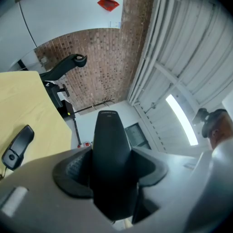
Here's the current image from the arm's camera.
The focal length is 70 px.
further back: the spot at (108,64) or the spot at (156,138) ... spot at (156,138)
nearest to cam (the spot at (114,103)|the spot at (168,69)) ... spot at (168,69)
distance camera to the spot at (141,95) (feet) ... 8
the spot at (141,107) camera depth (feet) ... 9
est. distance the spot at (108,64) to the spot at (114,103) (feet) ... 6
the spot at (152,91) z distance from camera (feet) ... 7
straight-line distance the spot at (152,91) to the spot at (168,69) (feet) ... 3
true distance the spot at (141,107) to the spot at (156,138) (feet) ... 4
